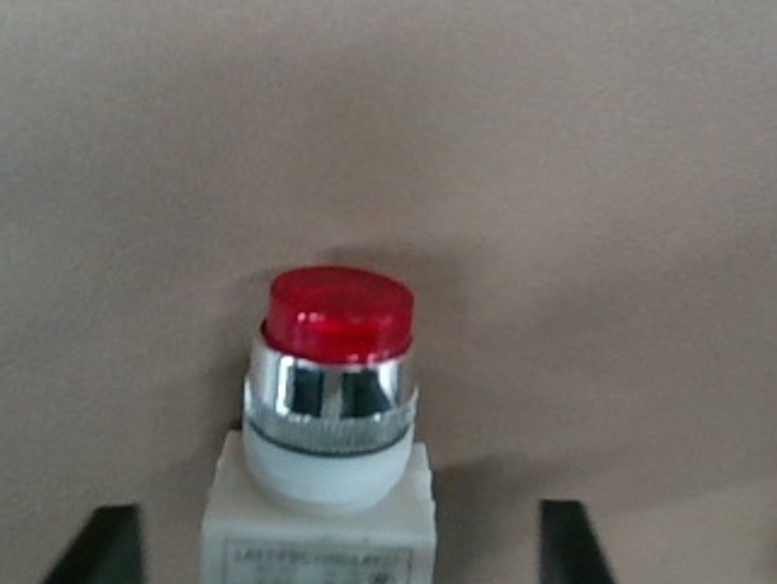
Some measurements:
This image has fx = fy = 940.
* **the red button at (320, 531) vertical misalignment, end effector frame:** 1.1 cm up
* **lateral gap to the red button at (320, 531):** 0.2 cm left
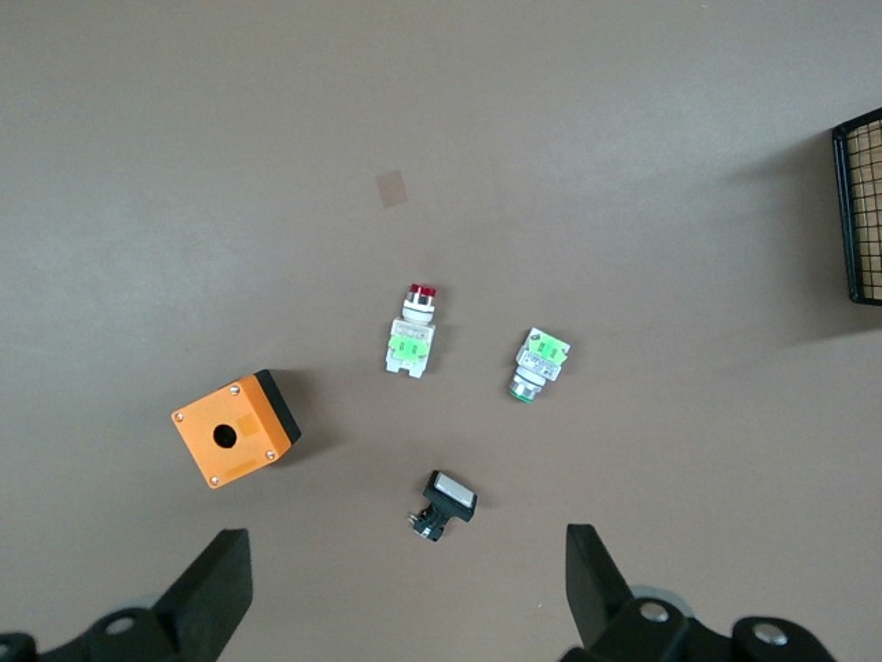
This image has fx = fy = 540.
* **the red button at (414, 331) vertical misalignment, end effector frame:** 3.9 cm up
